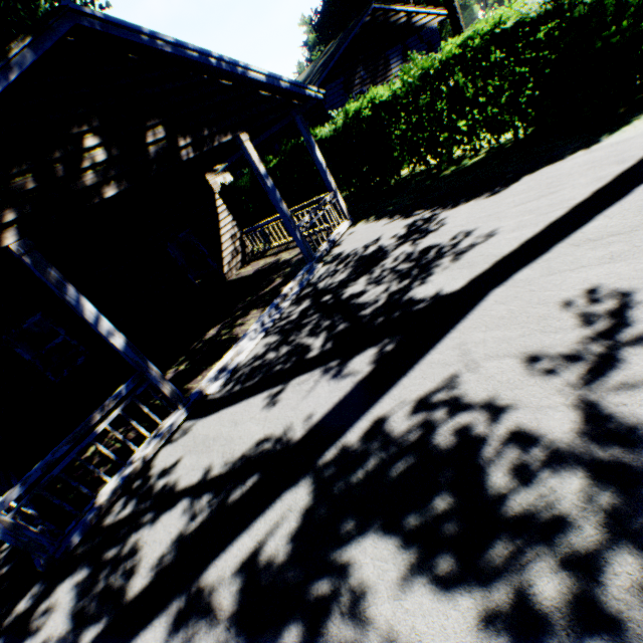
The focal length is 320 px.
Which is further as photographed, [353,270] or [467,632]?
[353,270]

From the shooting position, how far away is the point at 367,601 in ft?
7.88

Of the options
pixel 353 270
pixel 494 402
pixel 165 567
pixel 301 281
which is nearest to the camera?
pixel 494 402

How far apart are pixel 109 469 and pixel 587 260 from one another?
7.91m

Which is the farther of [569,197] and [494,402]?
[569,197]

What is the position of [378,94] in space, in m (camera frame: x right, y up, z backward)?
(1.75, 7.00, -9.94)

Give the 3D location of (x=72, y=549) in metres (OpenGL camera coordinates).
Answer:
(-3.50, -3.21, -4.53)

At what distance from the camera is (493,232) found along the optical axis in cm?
572

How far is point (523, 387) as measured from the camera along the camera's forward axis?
313 cm

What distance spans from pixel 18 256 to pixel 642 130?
10592 mm

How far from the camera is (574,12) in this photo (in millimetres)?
6039

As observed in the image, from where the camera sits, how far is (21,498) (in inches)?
235

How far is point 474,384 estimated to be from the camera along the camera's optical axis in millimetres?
3434

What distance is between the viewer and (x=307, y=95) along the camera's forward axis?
28.0 feet

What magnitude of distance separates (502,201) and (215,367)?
672 centimetres

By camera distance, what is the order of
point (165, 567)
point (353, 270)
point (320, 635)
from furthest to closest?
point (353, 270)
point (165, 567)
point (320, 635)

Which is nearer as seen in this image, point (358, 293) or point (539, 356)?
point (539, 356)

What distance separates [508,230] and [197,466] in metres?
6.26

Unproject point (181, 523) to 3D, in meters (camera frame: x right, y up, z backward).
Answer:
(-1.70, -2.46, -3.91)

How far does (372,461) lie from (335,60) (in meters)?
20.5

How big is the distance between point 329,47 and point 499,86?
1817 cm

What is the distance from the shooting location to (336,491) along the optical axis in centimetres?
324

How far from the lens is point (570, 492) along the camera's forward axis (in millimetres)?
2322
